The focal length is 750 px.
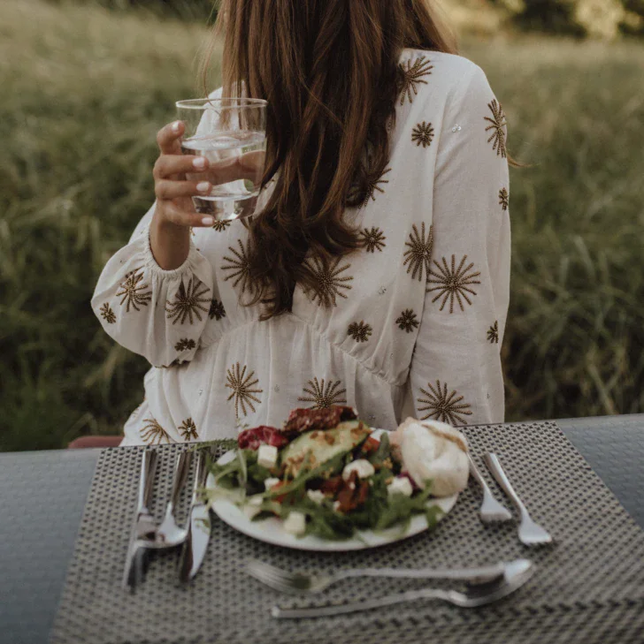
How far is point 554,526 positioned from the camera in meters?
0.83

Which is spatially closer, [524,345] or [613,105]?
[524,345]

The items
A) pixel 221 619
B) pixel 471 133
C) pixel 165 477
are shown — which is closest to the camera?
pixel 221 619

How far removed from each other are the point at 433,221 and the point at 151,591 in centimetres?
83

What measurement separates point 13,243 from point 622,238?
2305 millimetres

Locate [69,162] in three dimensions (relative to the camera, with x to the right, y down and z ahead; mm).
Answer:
(-1057, -667, 3148)

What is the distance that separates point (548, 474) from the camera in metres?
0.94

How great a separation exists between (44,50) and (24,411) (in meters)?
2.58

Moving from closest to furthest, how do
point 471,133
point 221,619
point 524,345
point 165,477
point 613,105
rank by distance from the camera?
point 221,619
point 165,477
point 471,133
point 524,345
point 613,105

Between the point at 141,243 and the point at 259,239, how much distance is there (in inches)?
8.3

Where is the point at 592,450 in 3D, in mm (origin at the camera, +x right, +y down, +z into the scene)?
(380, 180, 1057)

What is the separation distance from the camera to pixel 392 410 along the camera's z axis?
1359mm

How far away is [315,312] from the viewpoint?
52.3 inches

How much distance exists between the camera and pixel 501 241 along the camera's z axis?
136 centimetres

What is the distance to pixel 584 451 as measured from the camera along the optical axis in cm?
105

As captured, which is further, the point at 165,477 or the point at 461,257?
the point at 461,257

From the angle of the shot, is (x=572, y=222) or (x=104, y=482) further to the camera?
(x=572, y=222)

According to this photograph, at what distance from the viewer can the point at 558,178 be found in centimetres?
321

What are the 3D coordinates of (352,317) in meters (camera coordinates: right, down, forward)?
(0.05, -0.01, 1.31)

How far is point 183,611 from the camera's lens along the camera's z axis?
71 centimetres

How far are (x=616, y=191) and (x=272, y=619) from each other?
274 centimetres

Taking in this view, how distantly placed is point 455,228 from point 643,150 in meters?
2.50

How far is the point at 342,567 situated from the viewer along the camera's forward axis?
2.52 feet
